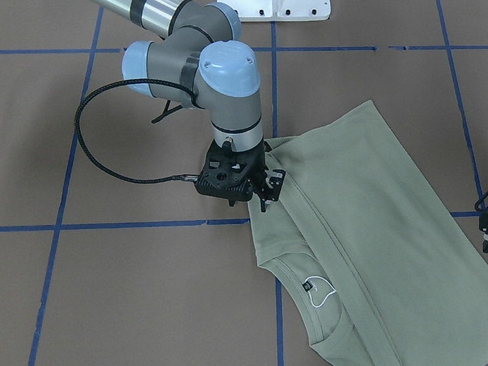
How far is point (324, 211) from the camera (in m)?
0.837
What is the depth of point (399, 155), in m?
0.891
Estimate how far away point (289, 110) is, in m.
0.937
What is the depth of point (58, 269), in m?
0.782
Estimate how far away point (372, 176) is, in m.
0.866
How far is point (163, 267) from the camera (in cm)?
79.1
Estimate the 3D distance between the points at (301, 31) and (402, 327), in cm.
66.4
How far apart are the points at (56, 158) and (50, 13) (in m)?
0.375
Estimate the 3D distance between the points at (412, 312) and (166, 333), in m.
0.417
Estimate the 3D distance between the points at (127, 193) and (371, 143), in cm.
48.3
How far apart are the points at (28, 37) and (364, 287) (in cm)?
89.4
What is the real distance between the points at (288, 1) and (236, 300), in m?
0.675
